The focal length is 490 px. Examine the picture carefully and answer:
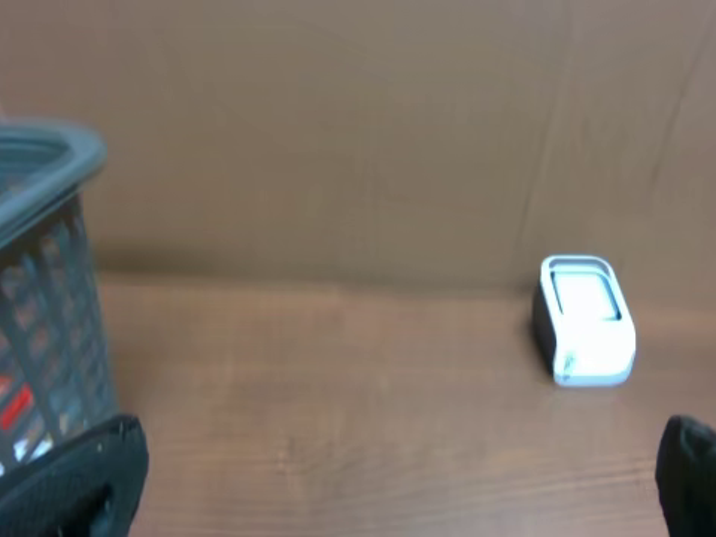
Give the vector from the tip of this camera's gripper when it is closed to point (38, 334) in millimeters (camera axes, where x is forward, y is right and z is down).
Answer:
(206, -196, 5)

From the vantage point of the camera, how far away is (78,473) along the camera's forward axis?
3.03 inches

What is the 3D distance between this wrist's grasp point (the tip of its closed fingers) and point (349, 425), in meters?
0.403

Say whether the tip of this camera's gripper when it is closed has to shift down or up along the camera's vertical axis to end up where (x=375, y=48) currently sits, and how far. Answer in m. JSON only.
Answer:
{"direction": "up", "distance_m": 0.272}

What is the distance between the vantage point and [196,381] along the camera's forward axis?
52.9 centimetres

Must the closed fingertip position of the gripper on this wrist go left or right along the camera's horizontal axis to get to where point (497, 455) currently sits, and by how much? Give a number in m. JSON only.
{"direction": "right", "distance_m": 0.125}

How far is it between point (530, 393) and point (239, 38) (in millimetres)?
498

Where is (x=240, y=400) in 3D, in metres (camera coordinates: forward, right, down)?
(0.507, -0.119, 0.135)

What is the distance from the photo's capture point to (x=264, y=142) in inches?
23.42

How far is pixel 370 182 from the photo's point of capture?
0.608m

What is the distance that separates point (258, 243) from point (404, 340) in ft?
0.797

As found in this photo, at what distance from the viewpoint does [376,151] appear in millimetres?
585

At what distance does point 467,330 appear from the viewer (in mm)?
599

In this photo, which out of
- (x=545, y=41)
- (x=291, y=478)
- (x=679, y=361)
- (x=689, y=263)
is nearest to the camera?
(x=291, y=478)

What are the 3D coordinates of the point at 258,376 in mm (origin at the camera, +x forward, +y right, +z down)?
(535, -106, 117)

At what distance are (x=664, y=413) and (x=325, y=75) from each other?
51.9 centimetres

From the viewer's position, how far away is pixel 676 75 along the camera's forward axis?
1.639 feet

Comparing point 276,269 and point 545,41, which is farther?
point 276,269

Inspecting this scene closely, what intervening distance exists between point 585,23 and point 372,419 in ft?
1.521

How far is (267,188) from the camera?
627 mm

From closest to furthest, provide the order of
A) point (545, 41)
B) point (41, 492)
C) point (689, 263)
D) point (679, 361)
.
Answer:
point (41, 492), point (545, 41), point (679, 361), point (689, 263)

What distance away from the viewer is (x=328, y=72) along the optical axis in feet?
1.781

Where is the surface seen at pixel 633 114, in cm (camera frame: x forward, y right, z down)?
(52.7, 31.4, -17.7)

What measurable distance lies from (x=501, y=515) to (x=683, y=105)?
479 mm

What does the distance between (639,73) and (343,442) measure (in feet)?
1.634

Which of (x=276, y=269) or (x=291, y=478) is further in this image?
(x=276, y=269)

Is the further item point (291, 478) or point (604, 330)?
point (604, 330)
